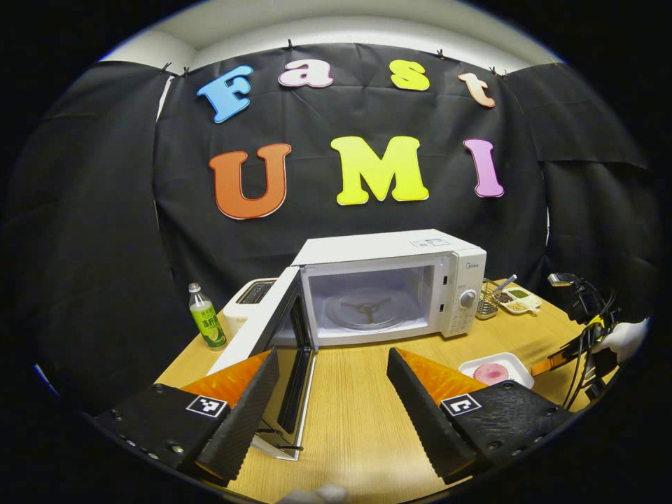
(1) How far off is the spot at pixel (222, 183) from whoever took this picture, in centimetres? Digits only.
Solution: 70.4
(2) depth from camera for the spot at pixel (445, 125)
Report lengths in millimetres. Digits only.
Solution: 717
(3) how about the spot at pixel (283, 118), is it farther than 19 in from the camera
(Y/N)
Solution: Y.
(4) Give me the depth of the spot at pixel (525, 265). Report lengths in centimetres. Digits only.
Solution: 82.7
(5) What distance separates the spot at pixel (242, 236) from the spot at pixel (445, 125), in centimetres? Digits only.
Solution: 96.2
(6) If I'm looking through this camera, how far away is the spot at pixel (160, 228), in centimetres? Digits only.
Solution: 65.2
